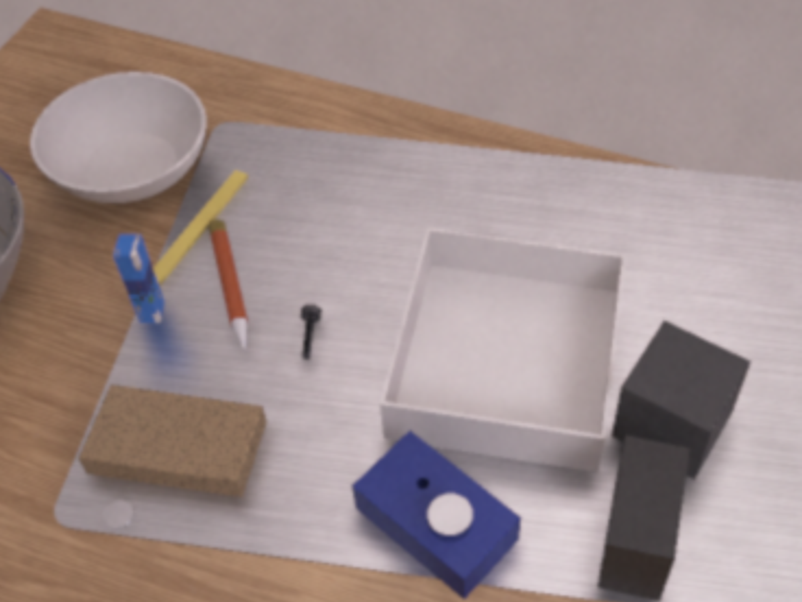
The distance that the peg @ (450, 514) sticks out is 0.010 m.
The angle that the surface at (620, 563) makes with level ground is 90 deg.
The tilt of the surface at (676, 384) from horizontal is 0 deg.
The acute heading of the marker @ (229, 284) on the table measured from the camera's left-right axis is 75 deg.
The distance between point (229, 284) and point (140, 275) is 0.067 m.
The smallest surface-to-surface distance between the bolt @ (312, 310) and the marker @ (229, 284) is 0.035 m.
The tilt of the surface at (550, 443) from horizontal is 90 deg.
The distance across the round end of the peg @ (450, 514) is 0.025 m.
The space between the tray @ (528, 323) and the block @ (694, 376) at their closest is 0.005 m.
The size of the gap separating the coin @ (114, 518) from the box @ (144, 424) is 0.014 m.
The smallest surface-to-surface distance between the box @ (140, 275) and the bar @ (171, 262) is 0.007 m.
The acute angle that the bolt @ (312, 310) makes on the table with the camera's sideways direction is 88 deg.
